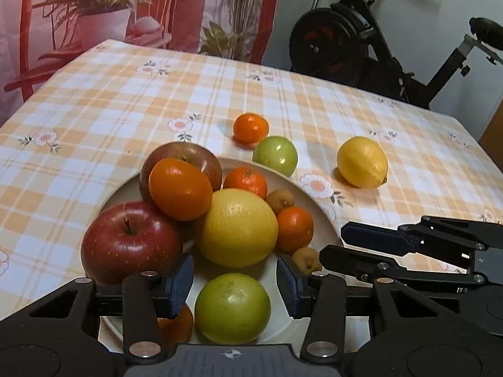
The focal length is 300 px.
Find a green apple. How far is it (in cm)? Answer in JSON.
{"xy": [232, 308], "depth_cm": 14.7}
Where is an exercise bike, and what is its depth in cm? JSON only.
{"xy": [373, 38], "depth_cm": 114.6}
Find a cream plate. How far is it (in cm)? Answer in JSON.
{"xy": [322, 228], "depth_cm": 24.7}
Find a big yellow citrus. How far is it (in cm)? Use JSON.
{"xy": [237, 227], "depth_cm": 18.9}
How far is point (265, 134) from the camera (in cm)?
34.2
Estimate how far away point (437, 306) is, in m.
0.068
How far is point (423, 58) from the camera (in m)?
1.189
